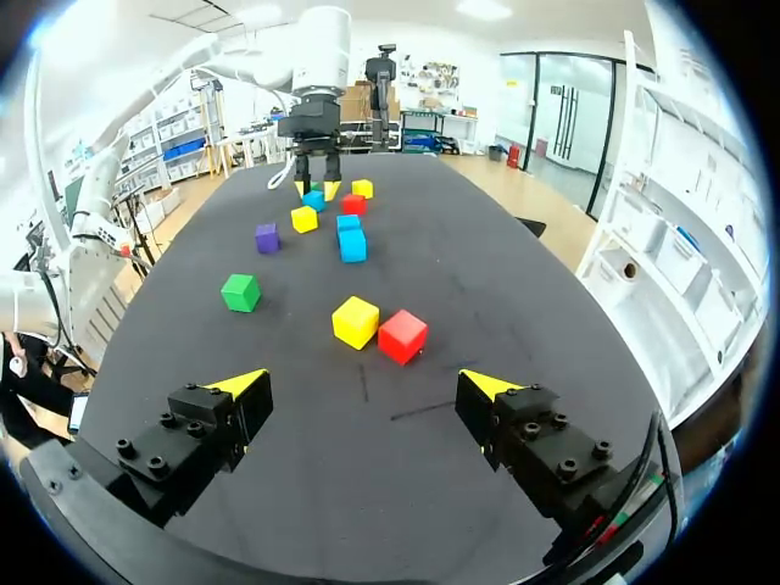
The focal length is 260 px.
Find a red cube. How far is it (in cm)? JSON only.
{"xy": [402, 334], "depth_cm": 20.3}
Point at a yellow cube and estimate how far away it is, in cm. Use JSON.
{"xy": [356, 319], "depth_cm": 21.5}
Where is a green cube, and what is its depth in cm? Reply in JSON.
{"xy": [241, 293], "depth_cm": 23.9}
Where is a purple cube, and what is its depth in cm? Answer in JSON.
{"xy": [266, 237], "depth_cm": 33.0}
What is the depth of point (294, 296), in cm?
27.9
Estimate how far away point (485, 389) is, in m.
0.083
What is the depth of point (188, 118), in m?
2.775
